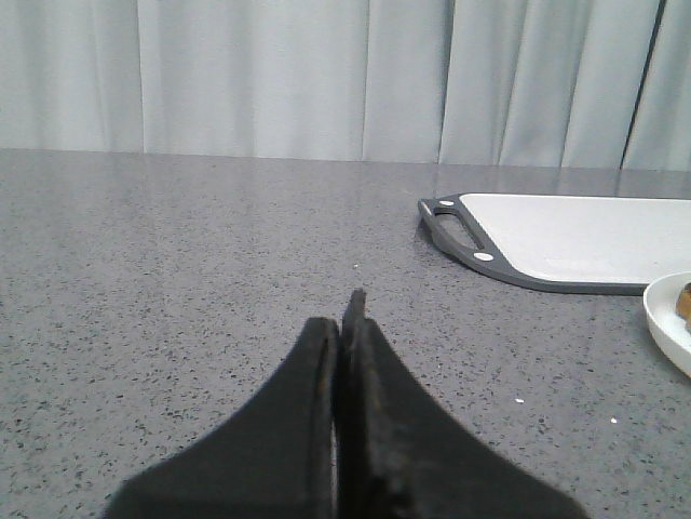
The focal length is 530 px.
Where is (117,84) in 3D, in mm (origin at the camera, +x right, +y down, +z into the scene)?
(-315, -207, 732)

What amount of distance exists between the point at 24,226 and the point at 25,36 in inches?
14.46

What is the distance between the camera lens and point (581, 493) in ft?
0.708

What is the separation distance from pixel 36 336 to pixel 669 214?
0.586 meters

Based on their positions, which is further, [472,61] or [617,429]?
[472,61]

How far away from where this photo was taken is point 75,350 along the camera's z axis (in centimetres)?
29.5

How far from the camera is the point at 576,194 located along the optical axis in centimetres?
65.8

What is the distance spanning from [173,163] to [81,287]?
0.380m

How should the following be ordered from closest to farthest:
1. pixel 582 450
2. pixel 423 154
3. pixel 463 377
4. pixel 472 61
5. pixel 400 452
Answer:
pixel 400 452 < pixel 582 450 < pixel 463 377 < pixel 472 61 < pixel 423 154

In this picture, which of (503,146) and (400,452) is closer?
(400,452)

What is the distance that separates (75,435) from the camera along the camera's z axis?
235 mm

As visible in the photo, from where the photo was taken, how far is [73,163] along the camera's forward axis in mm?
699

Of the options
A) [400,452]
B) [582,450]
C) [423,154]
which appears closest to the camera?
[400,452]

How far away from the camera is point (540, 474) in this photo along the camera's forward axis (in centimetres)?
22.5

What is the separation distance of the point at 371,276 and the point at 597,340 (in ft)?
0.518

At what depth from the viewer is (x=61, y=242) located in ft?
1.455

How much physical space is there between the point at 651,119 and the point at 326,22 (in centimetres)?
49.6

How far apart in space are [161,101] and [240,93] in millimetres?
110

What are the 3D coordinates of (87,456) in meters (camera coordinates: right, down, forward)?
(-0.109, 0.093, 0.224)

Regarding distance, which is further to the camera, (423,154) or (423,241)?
(423,154)

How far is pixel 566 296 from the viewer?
386 mm

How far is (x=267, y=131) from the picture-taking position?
0.767 m

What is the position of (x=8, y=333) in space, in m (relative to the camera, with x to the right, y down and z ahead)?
(-0.196, 0.057, 0.309)
